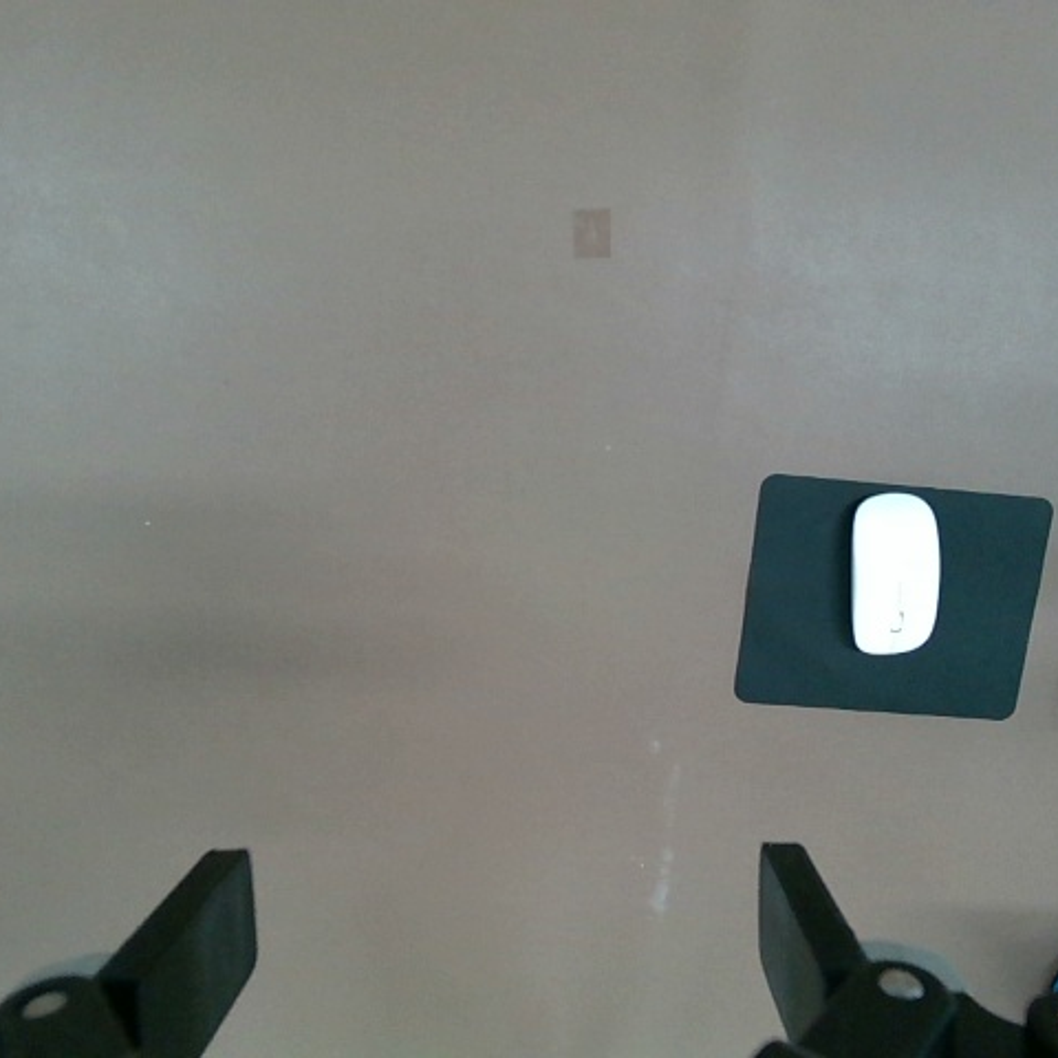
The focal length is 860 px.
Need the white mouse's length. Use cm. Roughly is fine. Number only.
11

